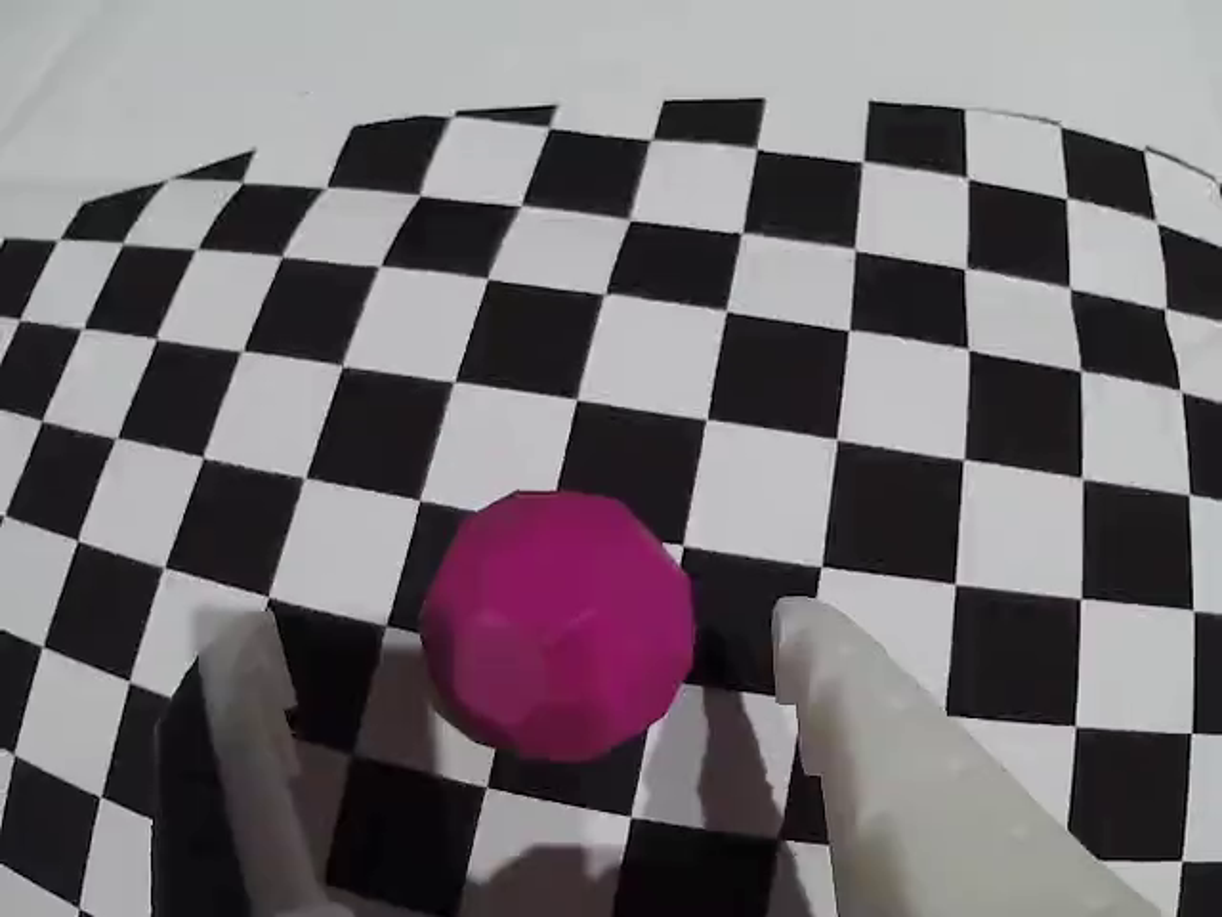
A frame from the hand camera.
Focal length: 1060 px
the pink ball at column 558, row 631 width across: 3.3 cm.
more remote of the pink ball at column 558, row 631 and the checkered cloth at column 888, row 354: The checkered cloth.
